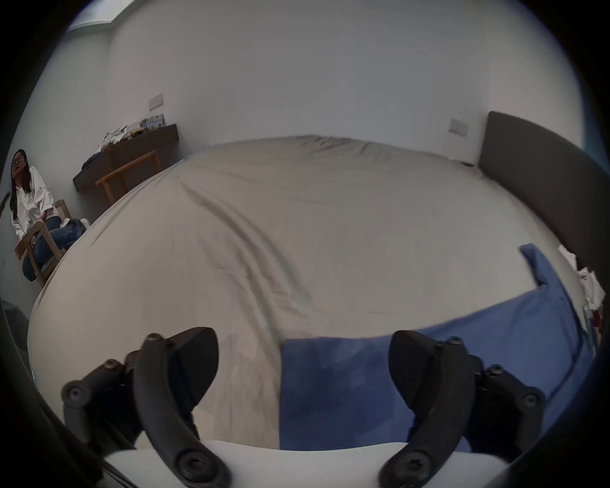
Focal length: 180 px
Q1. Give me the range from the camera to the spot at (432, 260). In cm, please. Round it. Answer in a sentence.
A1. It's roughly 21 centimeters from the lens.

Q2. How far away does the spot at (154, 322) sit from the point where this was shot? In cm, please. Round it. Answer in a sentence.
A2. That's 14 centimeters.

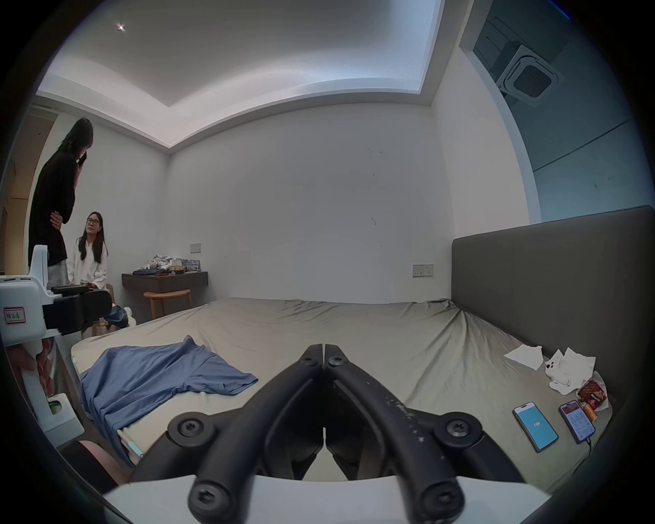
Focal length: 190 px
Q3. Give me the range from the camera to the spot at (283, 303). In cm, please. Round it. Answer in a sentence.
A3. It's roughly 152 centimeters from the lens.

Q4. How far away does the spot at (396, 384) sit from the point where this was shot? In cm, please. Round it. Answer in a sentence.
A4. That's 48 centimeters.

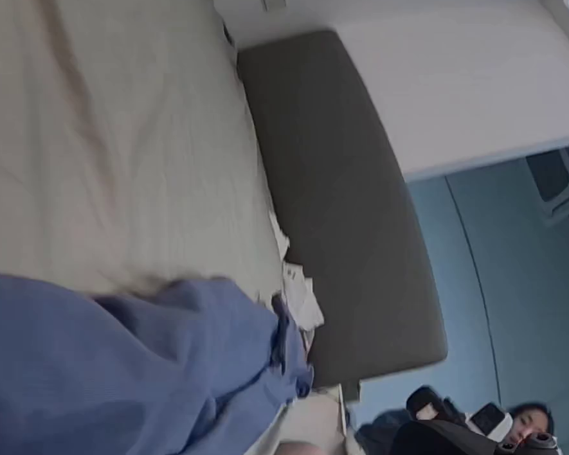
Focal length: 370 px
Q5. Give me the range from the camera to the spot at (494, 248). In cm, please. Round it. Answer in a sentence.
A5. It's roughly 444 centimeters from the lens.

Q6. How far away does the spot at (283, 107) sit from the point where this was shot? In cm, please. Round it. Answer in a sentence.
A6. That's 147 centimeters.

